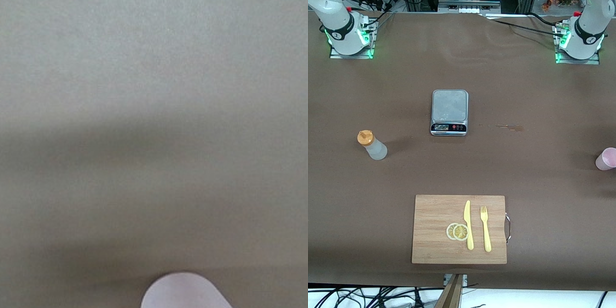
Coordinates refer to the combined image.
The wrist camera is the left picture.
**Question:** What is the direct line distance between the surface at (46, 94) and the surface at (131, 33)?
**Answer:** 63mm

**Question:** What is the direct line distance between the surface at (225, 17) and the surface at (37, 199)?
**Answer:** 163mm

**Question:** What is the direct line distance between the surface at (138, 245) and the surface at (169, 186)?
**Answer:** 45mm

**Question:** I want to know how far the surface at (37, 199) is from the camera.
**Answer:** 299mm

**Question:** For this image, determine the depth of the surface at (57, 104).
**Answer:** 291mm

